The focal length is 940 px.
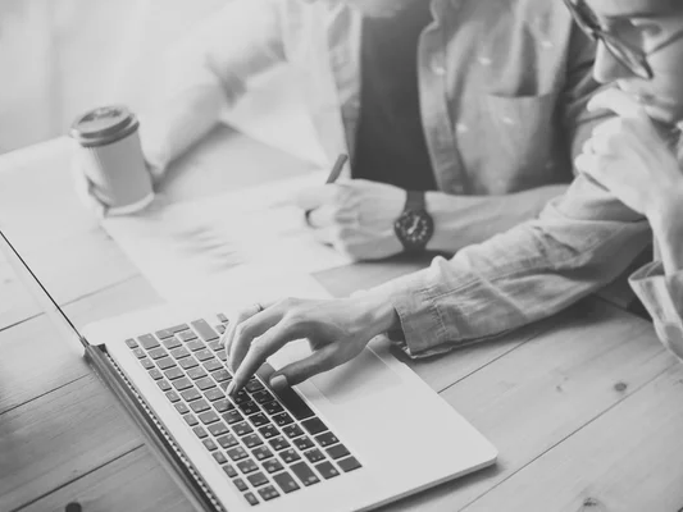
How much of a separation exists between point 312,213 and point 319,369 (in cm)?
33

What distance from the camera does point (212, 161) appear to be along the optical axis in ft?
4.16

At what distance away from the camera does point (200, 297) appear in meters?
0.99

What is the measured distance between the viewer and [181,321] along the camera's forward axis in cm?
94

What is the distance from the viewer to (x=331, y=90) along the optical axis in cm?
126

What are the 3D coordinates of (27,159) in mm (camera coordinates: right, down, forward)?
(-435, -134, 1299)

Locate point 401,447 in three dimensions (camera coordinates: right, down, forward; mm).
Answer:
(49, 157, 767)

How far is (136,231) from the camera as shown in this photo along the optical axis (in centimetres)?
114

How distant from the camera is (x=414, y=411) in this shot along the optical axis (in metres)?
0.81

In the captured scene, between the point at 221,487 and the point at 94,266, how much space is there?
0.44m

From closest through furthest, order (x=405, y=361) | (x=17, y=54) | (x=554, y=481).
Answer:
(x=554, y=481)
(x=405, y=361)
(x=17, y=54)

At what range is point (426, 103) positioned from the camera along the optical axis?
3.81 ft

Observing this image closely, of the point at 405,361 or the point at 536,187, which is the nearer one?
the point at 405,361

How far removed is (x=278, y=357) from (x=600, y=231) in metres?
0.35

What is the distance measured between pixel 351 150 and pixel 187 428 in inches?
22.0

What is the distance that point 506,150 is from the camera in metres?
1.12

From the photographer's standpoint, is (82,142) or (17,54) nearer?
(82,142)

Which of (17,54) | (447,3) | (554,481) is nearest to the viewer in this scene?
(554,481)

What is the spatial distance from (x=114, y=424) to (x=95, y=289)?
267 millimetres

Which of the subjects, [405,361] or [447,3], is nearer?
[405,361]

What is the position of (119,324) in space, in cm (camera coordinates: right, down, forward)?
(-22, 7, 95)

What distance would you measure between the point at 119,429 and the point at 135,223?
41cm

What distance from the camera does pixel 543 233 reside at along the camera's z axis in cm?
97
